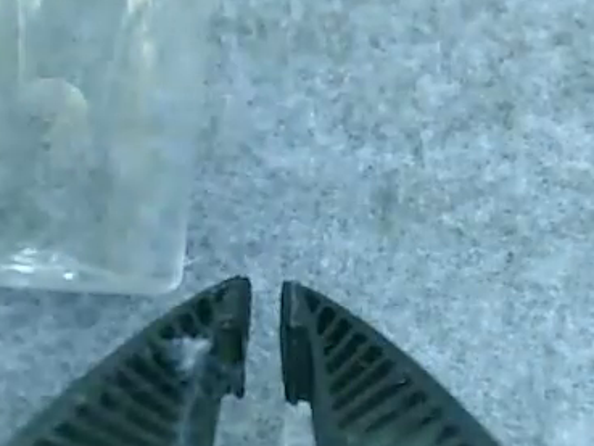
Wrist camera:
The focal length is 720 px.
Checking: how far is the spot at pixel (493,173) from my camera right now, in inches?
5.5 inches.
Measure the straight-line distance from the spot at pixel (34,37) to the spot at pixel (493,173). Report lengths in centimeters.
9.0 centimeters.
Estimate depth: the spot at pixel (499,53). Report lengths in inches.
5.5 inches.
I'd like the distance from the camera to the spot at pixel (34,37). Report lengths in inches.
5.3 inches.
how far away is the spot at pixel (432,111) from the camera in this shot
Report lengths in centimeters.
13.8 centimeters.
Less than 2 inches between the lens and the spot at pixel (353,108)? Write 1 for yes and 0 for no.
0
